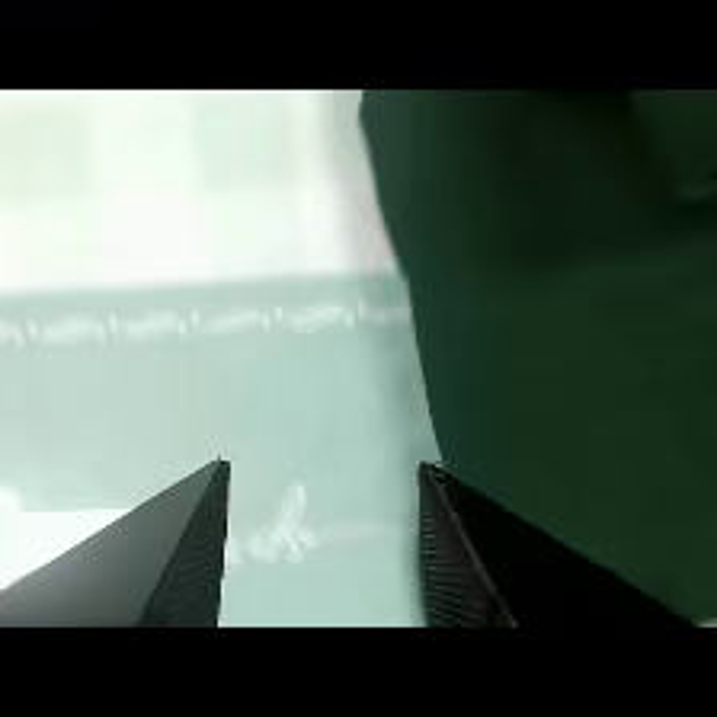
Looking through the camera, the surface at 196,372 is about 0.328 metres away.
The camera depth at the surface at 59,379 is 0.327 metres.
In the real scene, the surface at 328,328 and the surface at 107,161 are separated by 0.109 metres, point to point.
The distance from the surface at 296,155 to the surface at 59,379 is 0.138 metres.
From the viewpoint of this photo, the surface at 292,225 is 0.306 metres away.
